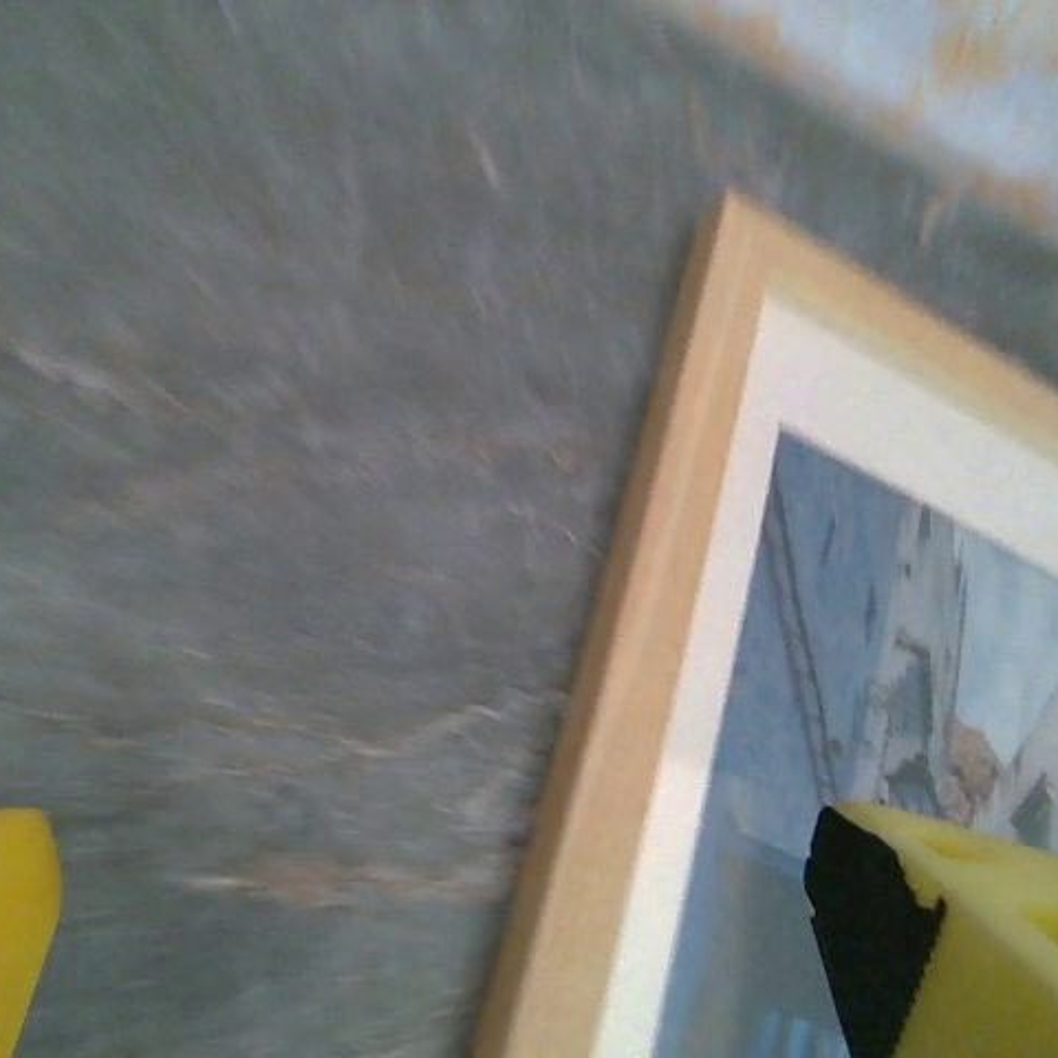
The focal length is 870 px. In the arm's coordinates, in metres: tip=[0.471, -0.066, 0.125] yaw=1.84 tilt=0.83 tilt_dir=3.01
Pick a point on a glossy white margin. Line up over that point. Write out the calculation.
Glossy white margin: pixel (814, 386)
Where the gripper would land: (244, 824)
Offset right in the image ≈ 0.179 m
Offset up in the image ≈ 0.134 m
Image right, in the arm's axes = (cos(yaw), sin(yaw)) = (cos(1.84), sin(1.84)) = (-0.266, 0.964)
Image up, in the arm's axes = (-sin(yaw), cos(yaw)) = (-0.964, -0.266)
Move = offset right · image right + offset up · image up = 0.179 · (-0.266, 0.964) + 0.134 · (-0.964, -0.266) = (-0.177, 0.137) m
Target = tip + move = (0.471, -0.066) + (-0.177, 0.137) = (0.294, 0.071) m
Length of the move = √((-0.177)² + 0.137²) = 0.224 m
Lined up before moving (within 0.02 m)? 0.224 ≥ 0.02, so no
